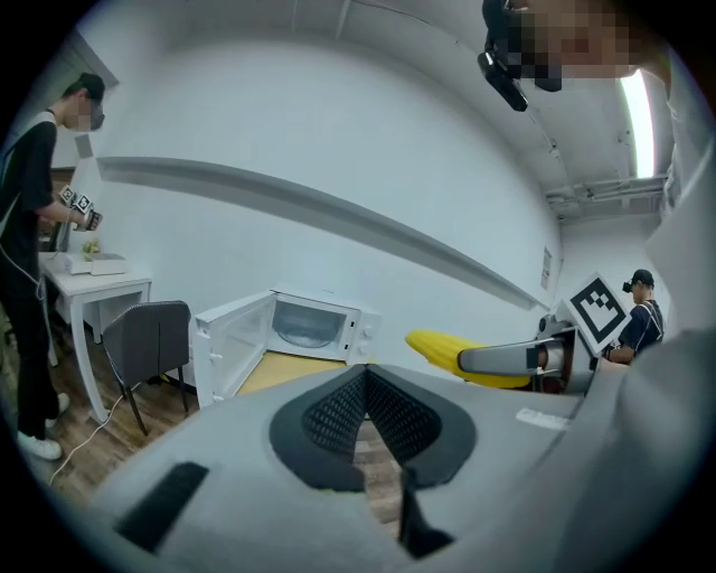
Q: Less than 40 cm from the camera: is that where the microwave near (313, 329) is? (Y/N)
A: N
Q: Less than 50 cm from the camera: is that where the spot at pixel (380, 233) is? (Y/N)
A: N
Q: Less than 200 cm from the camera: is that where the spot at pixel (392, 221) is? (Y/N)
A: Y
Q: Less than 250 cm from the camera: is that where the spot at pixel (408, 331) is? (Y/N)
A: Y
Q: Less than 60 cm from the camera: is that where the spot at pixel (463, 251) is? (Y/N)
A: N
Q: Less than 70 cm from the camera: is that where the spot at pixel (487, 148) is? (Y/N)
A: N
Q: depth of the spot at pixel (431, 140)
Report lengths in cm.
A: About 93 cm
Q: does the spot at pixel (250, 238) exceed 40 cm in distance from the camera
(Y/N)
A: Y
